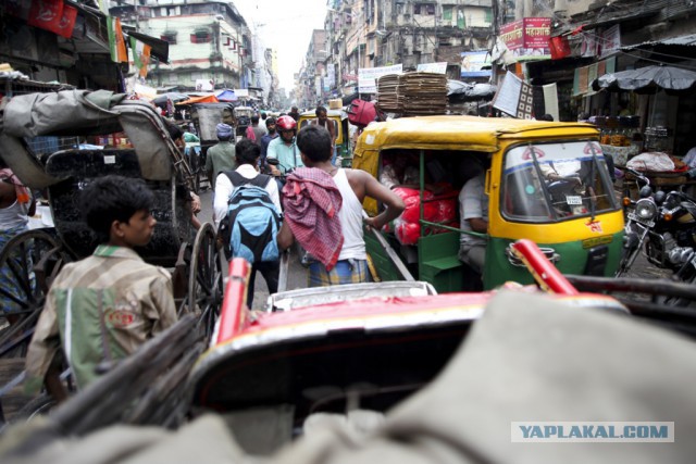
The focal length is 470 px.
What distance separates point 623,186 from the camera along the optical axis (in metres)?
9.38

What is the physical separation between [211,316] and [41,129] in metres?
2.05

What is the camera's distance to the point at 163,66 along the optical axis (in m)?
54.2

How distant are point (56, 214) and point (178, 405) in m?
3.58

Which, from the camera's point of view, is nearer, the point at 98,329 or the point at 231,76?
the point at 98,329

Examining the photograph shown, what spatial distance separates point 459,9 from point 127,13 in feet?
117

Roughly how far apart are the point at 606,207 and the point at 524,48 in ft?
35.2

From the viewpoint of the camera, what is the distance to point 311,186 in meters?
3.19

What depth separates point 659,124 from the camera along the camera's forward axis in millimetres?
11094

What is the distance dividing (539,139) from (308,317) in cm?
293

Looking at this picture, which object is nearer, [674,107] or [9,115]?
[9,115]

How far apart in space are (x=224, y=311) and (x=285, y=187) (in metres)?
1.49

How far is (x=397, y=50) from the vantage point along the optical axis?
3816 cm

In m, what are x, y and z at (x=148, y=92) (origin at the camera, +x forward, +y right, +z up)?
(17.95, -7.57, 5.28)

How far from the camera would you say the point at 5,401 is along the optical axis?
3.50 m

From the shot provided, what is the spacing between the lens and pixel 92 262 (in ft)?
6.95

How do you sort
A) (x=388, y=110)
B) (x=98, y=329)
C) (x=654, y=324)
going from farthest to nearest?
1. (x=388, y=110)
2. (x=98, y=329)
3. (x=654, y=324)

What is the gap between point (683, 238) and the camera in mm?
5703

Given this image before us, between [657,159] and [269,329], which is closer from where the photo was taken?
[269,329]

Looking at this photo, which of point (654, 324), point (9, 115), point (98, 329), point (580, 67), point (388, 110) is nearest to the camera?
point (654, 324)

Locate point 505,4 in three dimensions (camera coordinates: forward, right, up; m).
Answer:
(19.73, 6.56, 9.48)

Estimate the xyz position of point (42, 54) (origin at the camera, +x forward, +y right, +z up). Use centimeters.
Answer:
(882, -569, 331)

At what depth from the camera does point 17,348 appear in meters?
4.02
